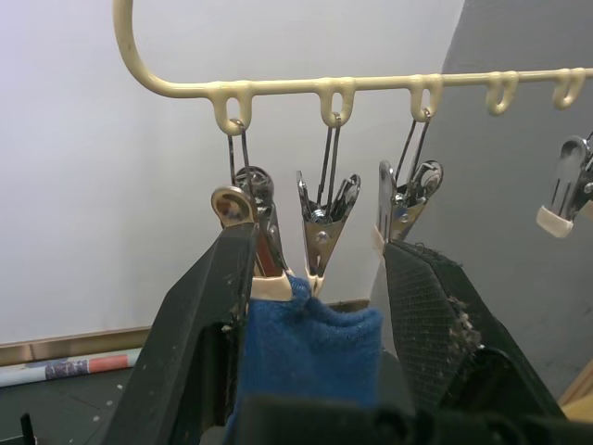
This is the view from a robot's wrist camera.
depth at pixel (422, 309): 7.9 centimeters.
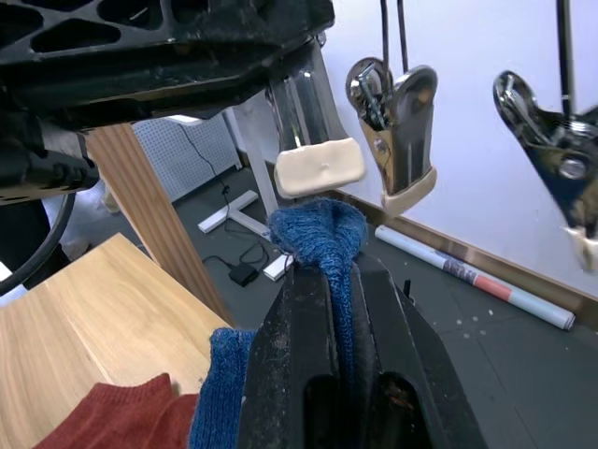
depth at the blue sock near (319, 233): 9.2 centimeters.
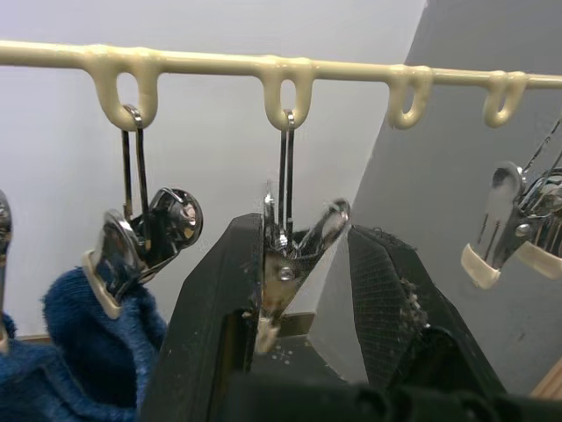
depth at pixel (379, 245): 8.5 centimeters.
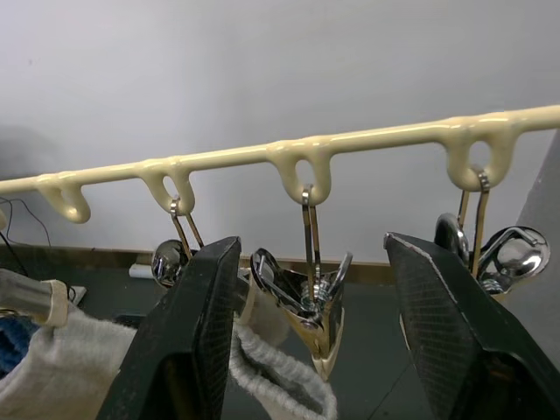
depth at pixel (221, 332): 7.7 centimeters.
